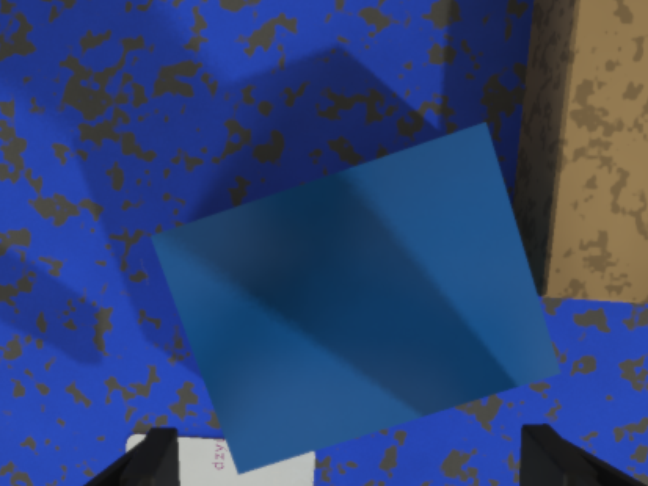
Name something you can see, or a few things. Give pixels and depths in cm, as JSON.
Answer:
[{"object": "block", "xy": [360, 300], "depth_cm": 12.1}]

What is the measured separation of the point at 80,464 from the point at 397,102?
0.445 feet

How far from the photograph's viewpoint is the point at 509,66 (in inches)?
5.93

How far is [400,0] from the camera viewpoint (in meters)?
0.15

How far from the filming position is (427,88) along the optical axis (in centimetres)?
15.1

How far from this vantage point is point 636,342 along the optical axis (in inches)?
6.28

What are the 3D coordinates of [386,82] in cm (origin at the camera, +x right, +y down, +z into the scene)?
(1.6, -4.3, 15.0)

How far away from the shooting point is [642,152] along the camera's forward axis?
128 millimetres

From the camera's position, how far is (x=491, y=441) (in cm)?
16.1

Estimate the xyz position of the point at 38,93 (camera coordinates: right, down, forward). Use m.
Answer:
(-0.077, -0.040, 0.147)

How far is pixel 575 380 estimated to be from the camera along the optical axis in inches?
6.30

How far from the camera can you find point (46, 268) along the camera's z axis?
0.499ft
